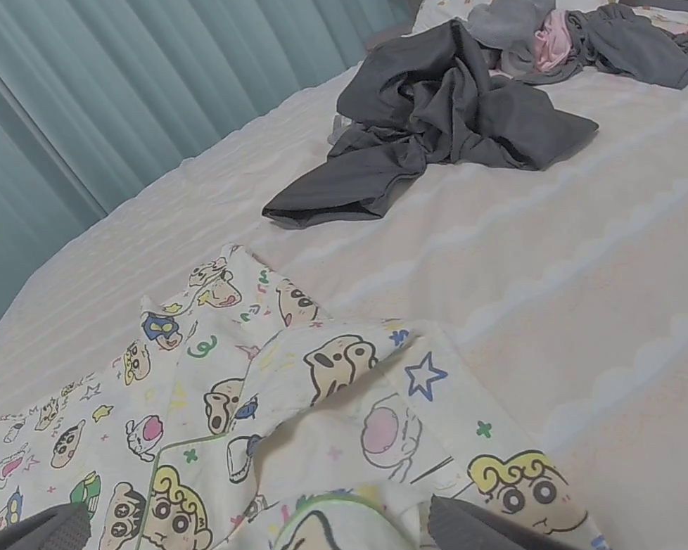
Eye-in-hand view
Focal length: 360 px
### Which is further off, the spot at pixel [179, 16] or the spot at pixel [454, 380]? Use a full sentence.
When the spot at pixel [179, 16] and the spot at pixel [454, 380] are compared by camera distance, the farther is the spot at pixel [179, 16].

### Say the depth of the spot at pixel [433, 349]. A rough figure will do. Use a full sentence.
Along the camera's viewing axis, the spot at pixel [433, 349] is 204 mm out.

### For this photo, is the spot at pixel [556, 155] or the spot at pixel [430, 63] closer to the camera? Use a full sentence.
Comparing how far the spot at pixel [556, 155] and the spot at pixel [430, 63] are from the camera, the nearer is the spot at pixel [556, 155].

